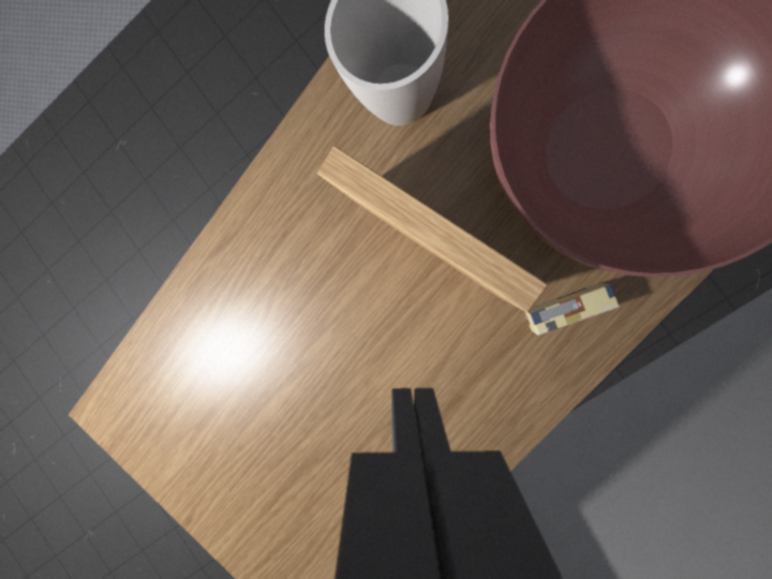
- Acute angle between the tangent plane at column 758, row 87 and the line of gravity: 35°
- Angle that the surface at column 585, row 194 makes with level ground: 0°
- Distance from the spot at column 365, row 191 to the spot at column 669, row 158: 26.2 centimeters
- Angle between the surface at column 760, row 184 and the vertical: 31°
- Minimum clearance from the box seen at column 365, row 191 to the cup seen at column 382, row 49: 4.6 centimeters
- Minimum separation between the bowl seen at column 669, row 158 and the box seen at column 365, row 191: 2.7 centimeters
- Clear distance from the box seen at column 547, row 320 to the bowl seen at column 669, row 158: 2.7 centimeters
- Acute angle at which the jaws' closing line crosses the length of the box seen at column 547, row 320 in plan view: 21°
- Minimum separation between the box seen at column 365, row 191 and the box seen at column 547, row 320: 2.4 centimeters
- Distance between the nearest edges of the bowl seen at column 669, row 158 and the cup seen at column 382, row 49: 4.1 centimeters
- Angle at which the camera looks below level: 81°
